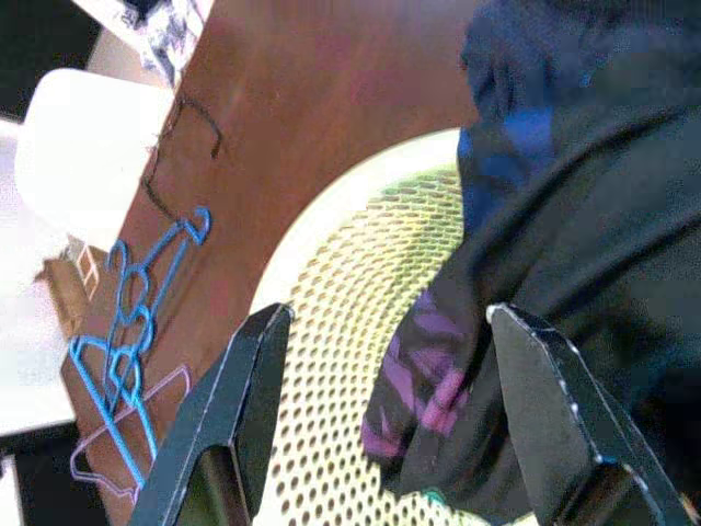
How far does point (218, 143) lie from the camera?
1.653ft

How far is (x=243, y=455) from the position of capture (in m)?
0.07

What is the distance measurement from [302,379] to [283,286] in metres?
0.06

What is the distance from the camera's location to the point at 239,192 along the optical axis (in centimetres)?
47.4

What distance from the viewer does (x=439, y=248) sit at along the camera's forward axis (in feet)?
0.90

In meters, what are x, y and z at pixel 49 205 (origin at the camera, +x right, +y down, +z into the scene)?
(-0.525, -0.099, 0.779)

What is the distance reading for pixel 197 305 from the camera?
0.52 m

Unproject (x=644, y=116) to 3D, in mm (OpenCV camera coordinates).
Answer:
(92, -46, 140)

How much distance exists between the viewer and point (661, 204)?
0.14 meters

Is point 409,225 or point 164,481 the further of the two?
point 409,225

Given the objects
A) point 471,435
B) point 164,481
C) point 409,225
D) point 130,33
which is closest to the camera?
point 164,481

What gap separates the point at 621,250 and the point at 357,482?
211mm

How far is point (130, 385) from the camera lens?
1.958ft

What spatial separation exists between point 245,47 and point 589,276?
1.491ft

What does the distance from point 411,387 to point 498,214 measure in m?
0.10

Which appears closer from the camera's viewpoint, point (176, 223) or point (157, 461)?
point (157, 461)

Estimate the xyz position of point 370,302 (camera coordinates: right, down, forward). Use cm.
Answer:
(1.2, 2.6, 29.3)

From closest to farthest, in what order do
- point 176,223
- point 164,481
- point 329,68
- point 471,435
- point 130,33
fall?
point 164,481 < point 471,435 < point 329,68 < point 176,223 < point 130,33

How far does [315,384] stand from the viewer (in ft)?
0.94

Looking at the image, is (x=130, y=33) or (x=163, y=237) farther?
(x=130, y=33)

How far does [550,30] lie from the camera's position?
0.697 feet

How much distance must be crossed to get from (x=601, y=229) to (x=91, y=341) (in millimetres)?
746

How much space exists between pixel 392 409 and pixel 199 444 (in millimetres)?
179
